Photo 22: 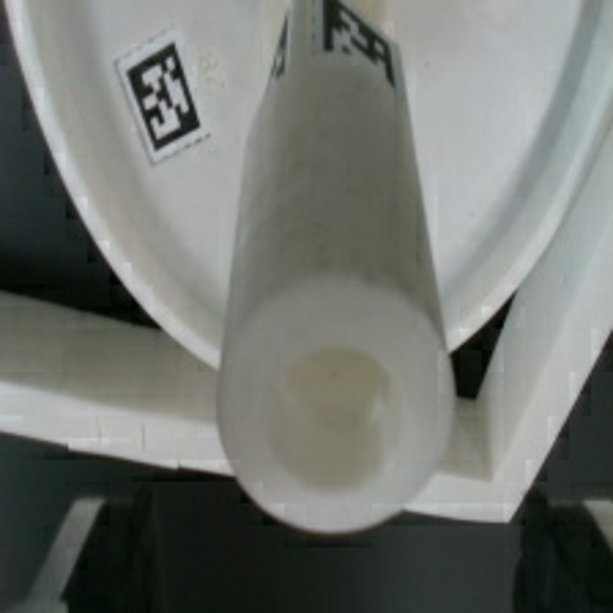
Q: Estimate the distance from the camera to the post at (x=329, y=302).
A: 6.7 centimetres.
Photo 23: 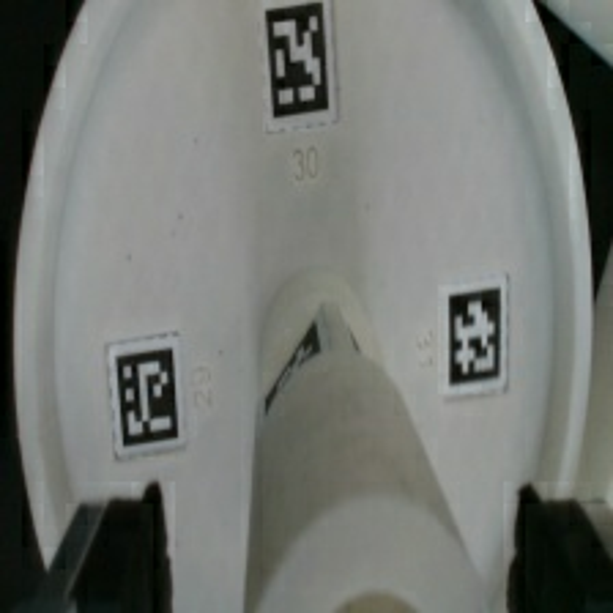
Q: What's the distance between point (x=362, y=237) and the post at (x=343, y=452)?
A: 9.1 centimetres.
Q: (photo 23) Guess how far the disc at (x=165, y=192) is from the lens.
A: 15.2 centimetres.
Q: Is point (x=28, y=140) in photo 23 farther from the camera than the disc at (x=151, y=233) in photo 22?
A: Nope.
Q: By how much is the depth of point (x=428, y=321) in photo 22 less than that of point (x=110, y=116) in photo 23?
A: 7.8 centimetres.
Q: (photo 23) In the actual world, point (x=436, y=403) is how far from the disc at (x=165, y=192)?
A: 11.1 centimetres.
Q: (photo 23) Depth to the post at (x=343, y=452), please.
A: 7.5 centimetres.
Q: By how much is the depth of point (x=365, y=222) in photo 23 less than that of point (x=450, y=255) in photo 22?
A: 3.2 centimetres.
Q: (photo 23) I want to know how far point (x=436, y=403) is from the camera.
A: 17.0 centimetres.
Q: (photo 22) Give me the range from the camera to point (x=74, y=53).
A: 15.2 centimetres.
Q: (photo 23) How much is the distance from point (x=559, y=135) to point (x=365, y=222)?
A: 6.8 centimetres.
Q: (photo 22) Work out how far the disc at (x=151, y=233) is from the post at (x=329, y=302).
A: 13.5 centimetres.
